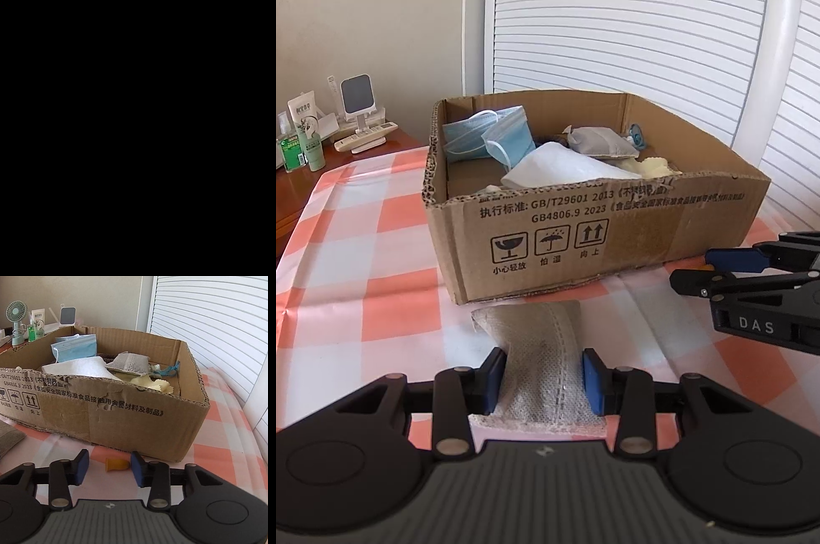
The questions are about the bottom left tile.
Of the two, the white cloth at column 81, row 366 and the small orange cone at column 117, row 464, which one is farther back?
=> white cloth
What distance is the point at column 151, row 372 from the camera at? In mm, please. Just the number.
=> 271
Compared with the point at column 84, row 355, is the point at column 37, row 404 farther from the camera?
=> No.
How far is the point at column 163, row 377 from where the picture was taken? In mm, please. Just the number.
=> 288
